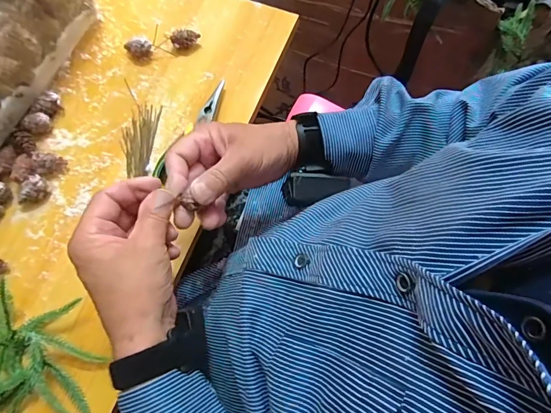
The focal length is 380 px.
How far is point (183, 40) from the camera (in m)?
0.472
